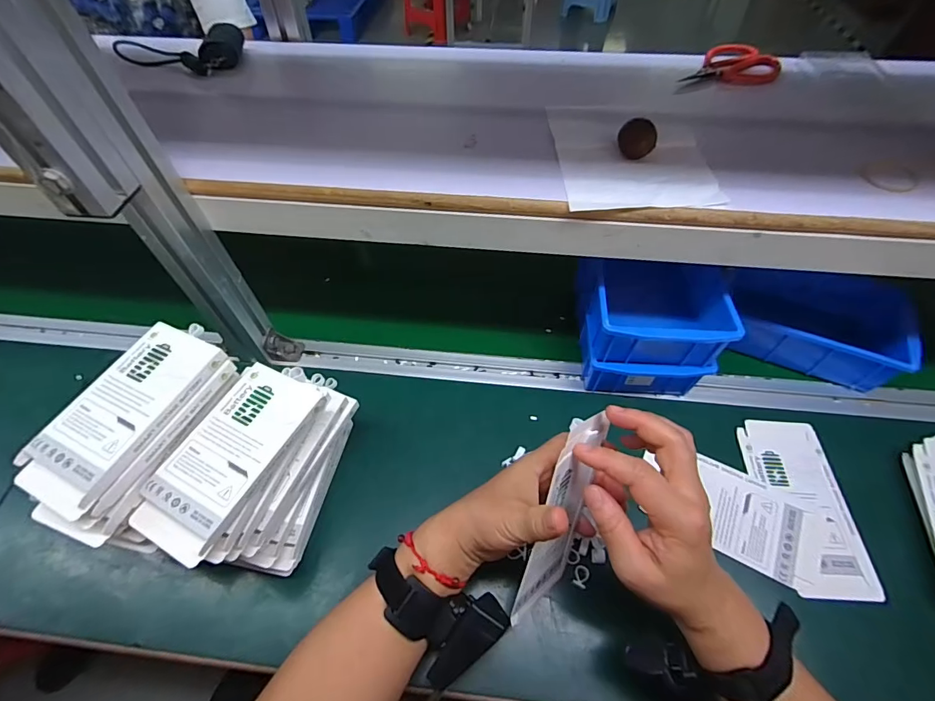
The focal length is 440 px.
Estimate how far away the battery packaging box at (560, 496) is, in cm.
33.4
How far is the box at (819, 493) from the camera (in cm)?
44.2
